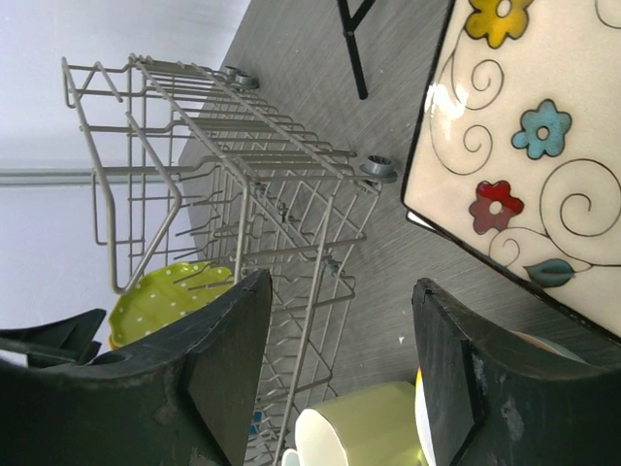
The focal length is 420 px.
<question>find the forward offset of the floral plate @ (581, 170) from the fingertips along the approach axis
(1) 17 cm (2) 6 cm (3) 3 cm (4) 10 cm</question>
<answer>4</answer>
<question>For the floral plate @ (581, 170), what's the left/right correction for the gripper?
(1) left: 14 cm (2) right: 14 cm</question>
<answer>2</answer>
